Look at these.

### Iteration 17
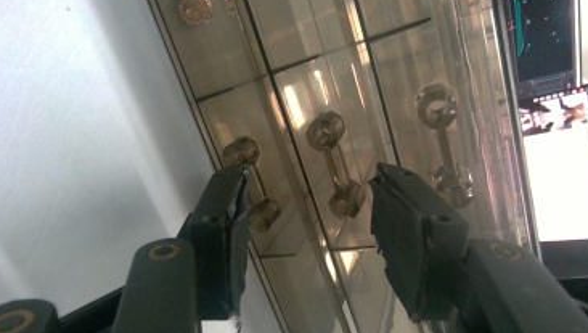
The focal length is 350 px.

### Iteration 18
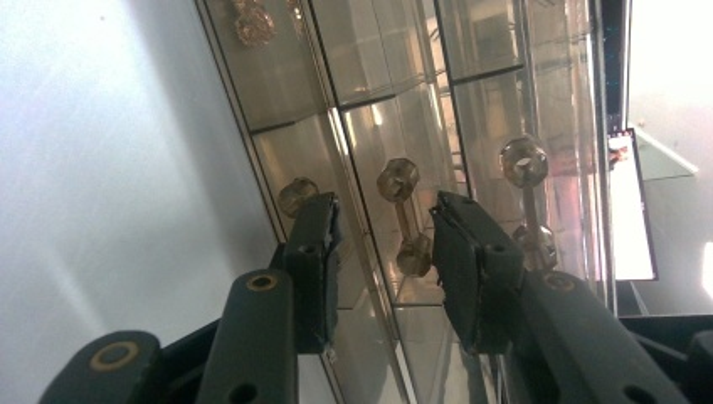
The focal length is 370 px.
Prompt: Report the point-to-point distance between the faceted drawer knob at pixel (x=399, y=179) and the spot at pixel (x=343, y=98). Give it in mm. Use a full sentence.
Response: Measured in 3D, the distance from the faceted drawer knob at pixel (x=399, y=179) to the spot at pixel (x=343, y=98) is 29 mm.

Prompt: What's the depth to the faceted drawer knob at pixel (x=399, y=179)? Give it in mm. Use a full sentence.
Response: The z-distance from the camera to the faceted drawer knob at pixel (x=399, y=179) is 104 mm.

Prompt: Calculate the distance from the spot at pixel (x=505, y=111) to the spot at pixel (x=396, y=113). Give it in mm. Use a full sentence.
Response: The vector from the spot at pixel (x=505, y=111) to the spot at pixel (x=396, y=113) has a length of 29 mm.

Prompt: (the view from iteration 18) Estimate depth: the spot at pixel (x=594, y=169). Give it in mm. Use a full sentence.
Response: Seen from the camera, the spot at pixel (x=594, y=169) lies at a depth of 80 mm.

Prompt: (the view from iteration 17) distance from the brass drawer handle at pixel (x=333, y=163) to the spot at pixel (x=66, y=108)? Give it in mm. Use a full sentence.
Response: distance from the brass drawer handle at pixel (x=333, y=163) to the spot at pixel (x=66, y=108) is roughly 82 mm

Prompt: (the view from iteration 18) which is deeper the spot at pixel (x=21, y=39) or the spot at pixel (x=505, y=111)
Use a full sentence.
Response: When the spot at pixel (x=21, y=39) and the spot at pixel (x=505, y=111) are compared by camera distance, the farther is the spot at pixel (x=505, y=111).

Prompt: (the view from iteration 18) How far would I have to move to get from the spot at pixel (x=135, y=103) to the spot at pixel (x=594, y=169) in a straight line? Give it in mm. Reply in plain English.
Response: Straight-line distance, the spot at pixel (x=135, y=103) to the spot at pixel (x=594, y=169): 110 mm.

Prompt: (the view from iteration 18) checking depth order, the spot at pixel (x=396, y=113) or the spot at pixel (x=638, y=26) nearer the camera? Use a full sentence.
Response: Between the spot at pixel (x=638, y=26) and the spot at pixel (x=396, y=113), the nearer to the camera turns out to be the spot at pixel (x=396, y=113).

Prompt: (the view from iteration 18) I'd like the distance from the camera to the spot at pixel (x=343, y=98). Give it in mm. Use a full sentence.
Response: Seen from the camera, the spot at pixel (x=343, y=98) lies at a depth of 108 mm.

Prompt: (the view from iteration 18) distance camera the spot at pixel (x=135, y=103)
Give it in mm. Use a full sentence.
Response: In camera coordinates, the spot at pixel (x=135, y=103) has a depth of 91 mm.

